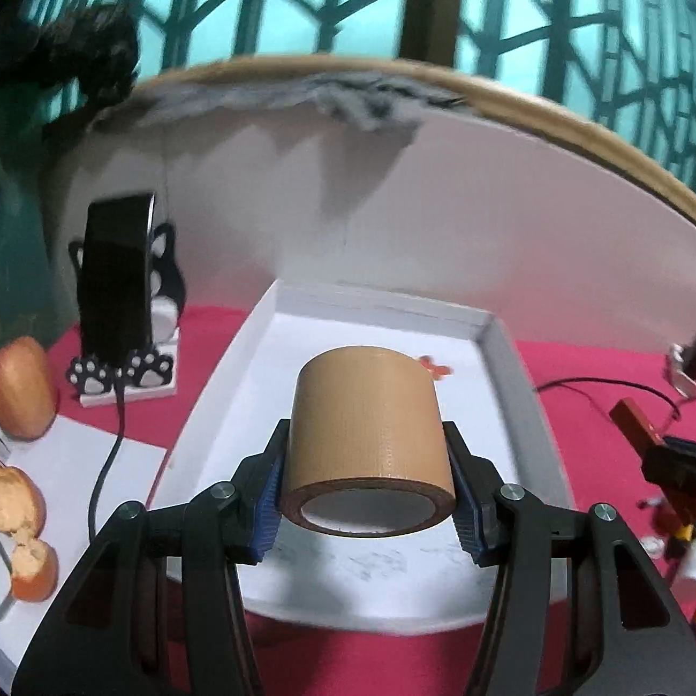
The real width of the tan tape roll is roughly 1.8 inches.
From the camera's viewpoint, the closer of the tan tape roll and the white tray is the tan tape roll.
